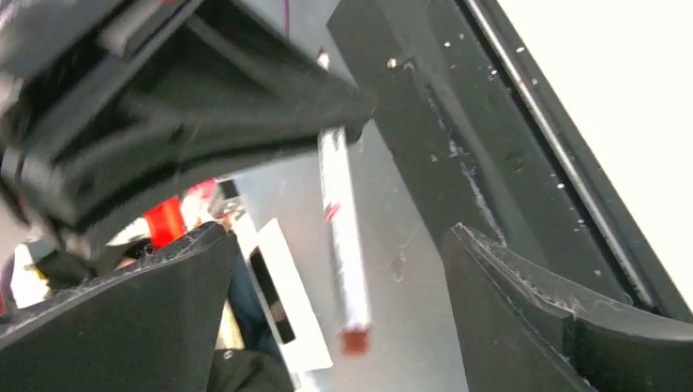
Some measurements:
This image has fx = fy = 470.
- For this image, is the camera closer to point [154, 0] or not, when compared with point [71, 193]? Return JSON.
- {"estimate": false}
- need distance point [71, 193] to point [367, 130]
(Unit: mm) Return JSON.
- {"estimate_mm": 329}
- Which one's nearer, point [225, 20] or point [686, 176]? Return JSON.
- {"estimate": "point [225, 20]"}
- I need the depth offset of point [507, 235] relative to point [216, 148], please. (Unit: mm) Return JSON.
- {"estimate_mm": 172}
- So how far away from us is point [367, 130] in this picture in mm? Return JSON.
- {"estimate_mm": 438}
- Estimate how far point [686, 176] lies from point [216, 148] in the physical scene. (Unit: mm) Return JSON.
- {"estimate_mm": 232}
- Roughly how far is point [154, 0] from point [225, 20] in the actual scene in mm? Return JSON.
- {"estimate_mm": 29}
